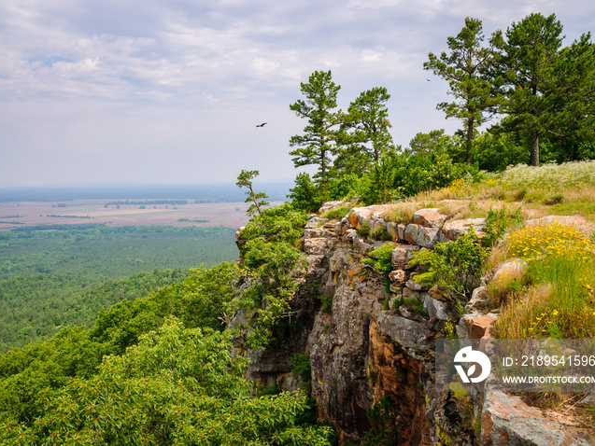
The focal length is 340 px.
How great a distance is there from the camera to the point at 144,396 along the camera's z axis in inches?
344

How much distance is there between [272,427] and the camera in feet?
34.9

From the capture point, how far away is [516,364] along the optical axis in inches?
195

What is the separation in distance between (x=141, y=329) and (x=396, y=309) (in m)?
25.1

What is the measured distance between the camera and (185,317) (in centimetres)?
2506

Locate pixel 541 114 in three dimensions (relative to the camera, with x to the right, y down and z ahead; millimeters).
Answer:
(13465, -6015, 19469)

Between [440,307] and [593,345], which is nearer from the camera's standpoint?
[593,345]

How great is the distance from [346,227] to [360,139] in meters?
14.5

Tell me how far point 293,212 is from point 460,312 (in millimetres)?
15033

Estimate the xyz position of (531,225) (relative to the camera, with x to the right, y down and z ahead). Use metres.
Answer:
(5.46, 0.06, 8.20)

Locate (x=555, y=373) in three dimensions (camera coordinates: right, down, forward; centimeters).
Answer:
(338, 198, 462)

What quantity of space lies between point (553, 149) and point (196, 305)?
2787 centimetres

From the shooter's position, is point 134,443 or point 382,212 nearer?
point 134,443

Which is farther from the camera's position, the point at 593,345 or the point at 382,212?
the point at 382,212

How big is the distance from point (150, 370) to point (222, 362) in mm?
2428

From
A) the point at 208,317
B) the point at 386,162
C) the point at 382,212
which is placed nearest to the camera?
the point at 382,212

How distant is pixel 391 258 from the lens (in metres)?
11.3

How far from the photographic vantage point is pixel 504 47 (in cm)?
2200

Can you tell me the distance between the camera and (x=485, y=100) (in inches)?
849

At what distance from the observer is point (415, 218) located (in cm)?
1141

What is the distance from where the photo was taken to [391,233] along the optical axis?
1250 cm

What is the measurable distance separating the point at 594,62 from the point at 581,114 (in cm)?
271

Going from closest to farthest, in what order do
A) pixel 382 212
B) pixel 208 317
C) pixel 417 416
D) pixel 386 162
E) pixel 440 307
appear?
1. pixel 440 307
2. pixel 417 416
3. pixel 382 212
4. pixel 386 162
5. pixel 208 317
